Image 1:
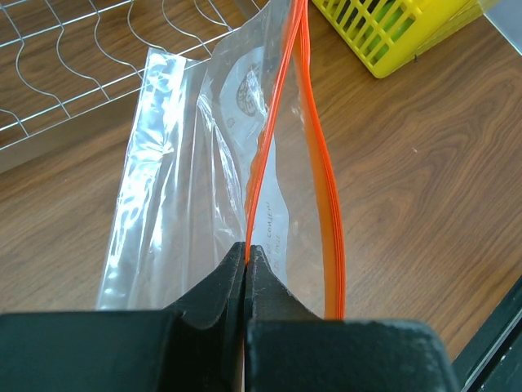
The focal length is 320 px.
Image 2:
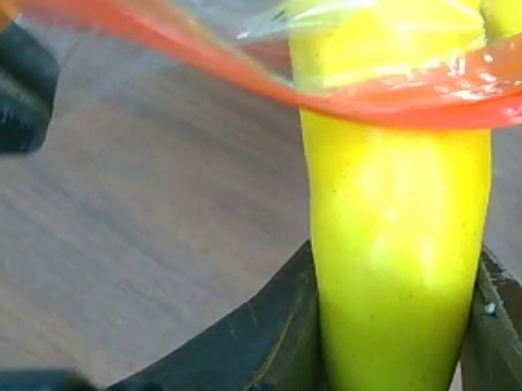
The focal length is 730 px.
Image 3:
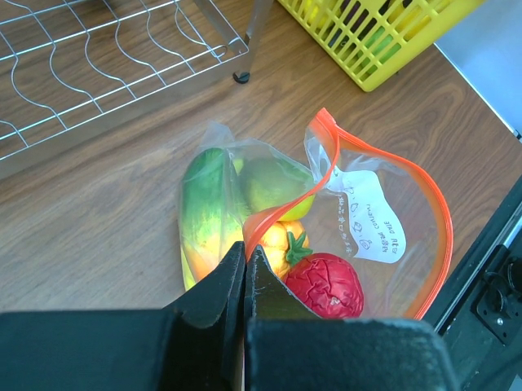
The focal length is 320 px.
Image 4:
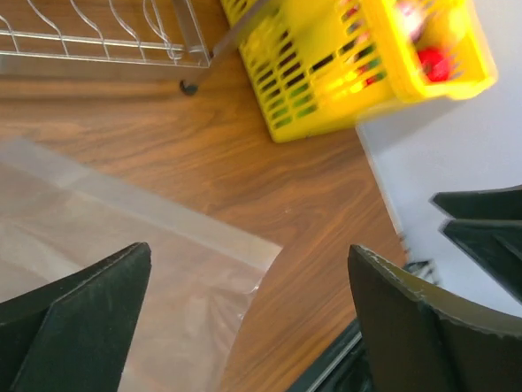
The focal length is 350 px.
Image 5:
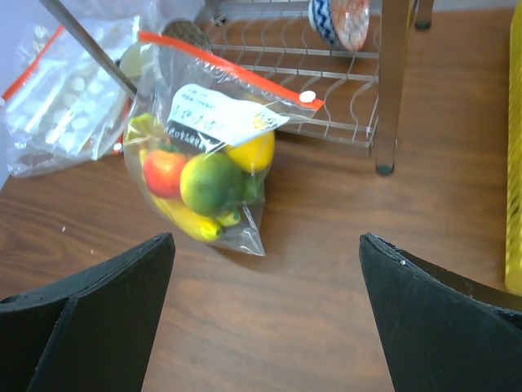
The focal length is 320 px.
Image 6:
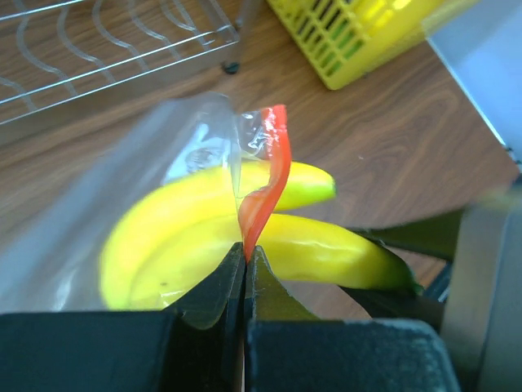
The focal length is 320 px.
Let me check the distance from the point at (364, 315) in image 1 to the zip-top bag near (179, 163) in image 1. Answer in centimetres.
26.1 cm

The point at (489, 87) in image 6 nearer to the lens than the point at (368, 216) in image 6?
nope

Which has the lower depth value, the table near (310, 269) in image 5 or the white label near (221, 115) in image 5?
the white label

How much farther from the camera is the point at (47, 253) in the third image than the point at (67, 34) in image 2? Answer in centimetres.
21.0 cm

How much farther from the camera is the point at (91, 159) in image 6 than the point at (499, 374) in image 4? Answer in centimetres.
29.3 cm

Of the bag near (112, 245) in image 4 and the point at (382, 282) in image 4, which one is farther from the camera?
the bag near (112, 245) in image 4

